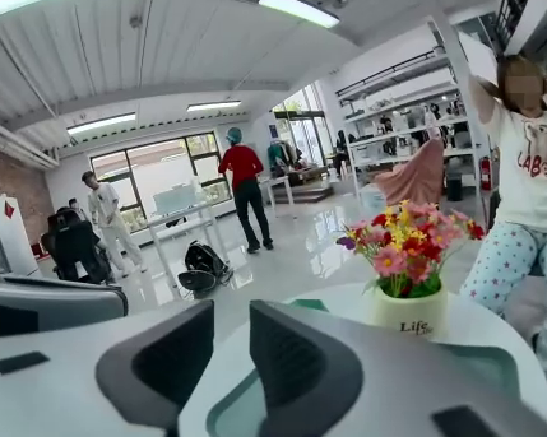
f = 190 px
In the actual world, the surface at (399, 256) is how far from the surface at (73, 154), in centimetres? Roughly is fine. Say it as you would aloud.
Five hundred thirty centimetres.
What's the distance from my viewpoint to the surface at (399, 256), in centimetres? Roughly is fine. Say it as you would aloud.
Twenty centimetres.
Measure how far the surface at (65, 185) and the surface at (249, 191) are from each other. Report lengths in centimetres. Roughly is fine. Say it as you would aloud.
Four hundred twenty-one centimetres.
Depth check: is the surface at (244, 305) in front of the surface at (145, 232) from the camera's point of view? Write 1 for yes and 0 for no.
1
Depth estimate for the surface at (65, 185), please. Report lengths in centimetres. Roughly is fine. Say it as you would aloud.
Two hundred sixty-four centimetres.
How far from the surface at (232, 55) is the surface at (145, 232), in centimetres? Roughly is fine. Say it as you would aloud.
Four hundred eleven centimetres.
Taking 300 centimetres as the threshold, is the surface at (249, 191) beyond it from the camera? Write 1 for yes and 0 for no.
0
